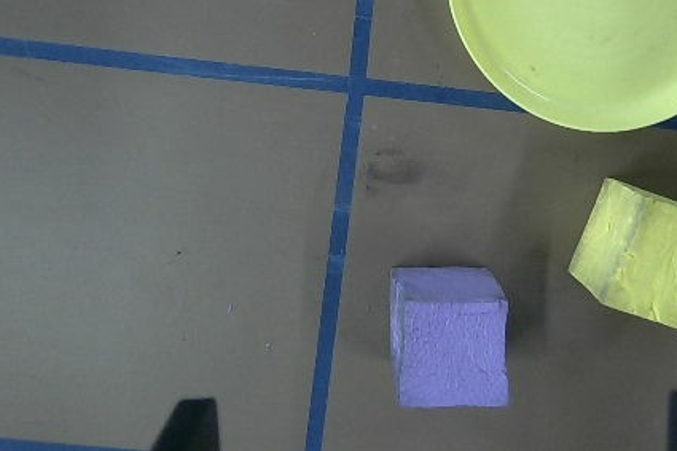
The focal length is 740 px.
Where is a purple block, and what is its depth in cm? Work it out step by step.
Position in the image: (448, 311)
Edges: (449, 268), (449, 405)
Size in the image = 405 - 268 = 137 px
Real size ~ 7.7 cm
Depth = focal length * real size / size in the image = 740 * 7.7 / 137 = 41.6 cm
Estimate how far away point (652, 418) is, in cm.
45.6
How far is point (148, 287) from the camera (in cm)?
43.4
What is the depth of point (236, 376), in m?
0.44
